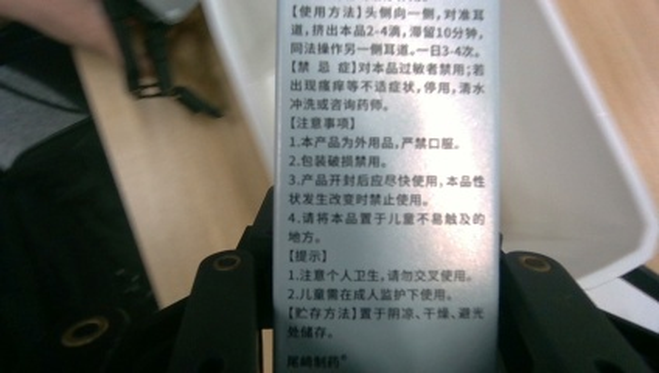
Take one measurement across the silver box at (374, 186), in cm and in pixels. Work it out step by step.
Real span ≈ 4.5 cm
Edges: (275, 186), (498, 186)
Apparent span = 498 − 275 = 223 px
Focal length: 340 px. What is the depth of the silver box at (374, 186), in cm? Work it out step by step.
Depth = focal length × real span / apparent span = 340 × 4.5 / 223 = 6.9 cm
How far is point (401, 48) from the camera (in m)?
0.067
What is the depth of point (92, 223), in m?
0.348
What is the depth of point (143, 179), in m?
0.305
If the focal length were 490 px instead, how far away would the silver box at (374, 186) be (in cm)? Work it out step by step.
Depth = focal length × real span / apparent span = 490 × 4.5 / 223 = 9.9 cm
